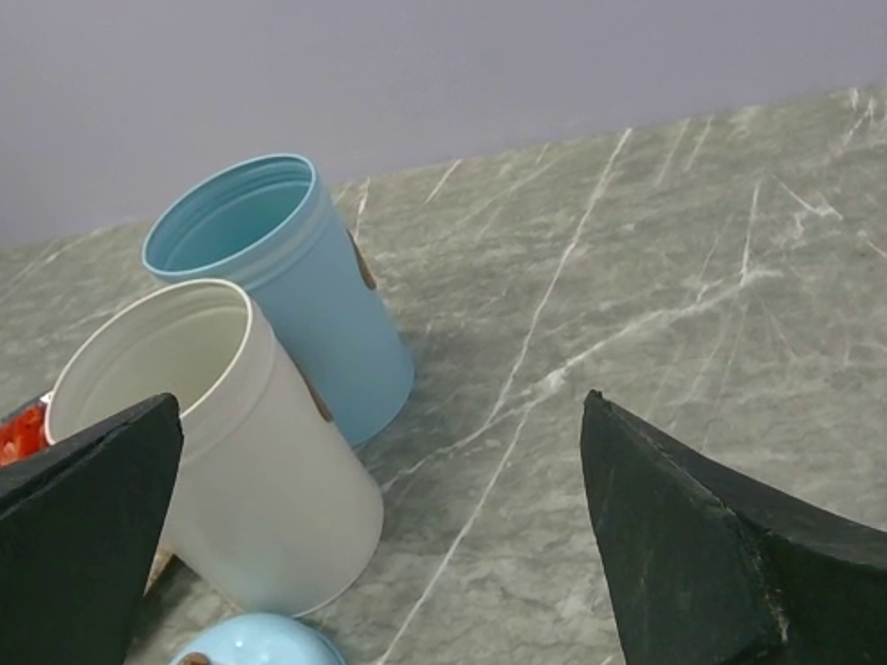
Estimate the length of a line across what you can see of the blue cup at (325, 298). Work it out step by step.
Real size ≈ 17.9 cm
Edge pixels: (195, 187), (413, 373)
Size in pixels = √((413 - 195)² + (373 - 187)²) = 287 px
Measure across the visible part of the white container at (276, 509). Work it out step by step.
Real size ≈ 18.3 cm
Edge pixels: (104, 327), (365, 566)
Size in pixels = √((365 - 104)² + (566 - 327)²) = 354 px
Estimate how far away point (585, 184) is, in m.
0.555
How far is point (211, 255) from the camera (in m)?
0.439
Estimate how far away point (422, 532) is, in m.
0.384
